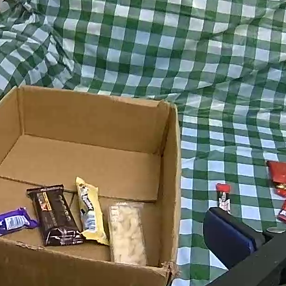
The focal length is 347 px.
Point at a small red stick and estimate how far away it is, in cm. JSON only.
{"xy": [222, 195], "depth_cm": 54.8}
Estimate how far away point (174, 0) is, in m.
0.770
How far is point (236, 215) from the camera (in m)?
0.509
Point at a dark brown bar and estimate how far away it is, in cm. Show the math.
Position in the image: (57, 214)
Opposite edges: (39, 221), (70, 210)
Size in pixels = sqrt((70 - 39)^2 + (221 - 210)^2) = 33 px
Physical size ≈ 4.4 cm
Depth = focal length * physical size / size in pixels = 347 * 4.4 / 33 = 46.3 cm
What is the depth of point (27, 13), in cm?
85.5
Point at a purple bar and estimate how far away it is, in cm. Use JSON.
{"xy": [9, 222], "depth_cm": 42.1}
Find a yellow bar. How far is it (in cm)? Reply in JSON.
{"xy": [92, 210], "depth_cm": 44.4}
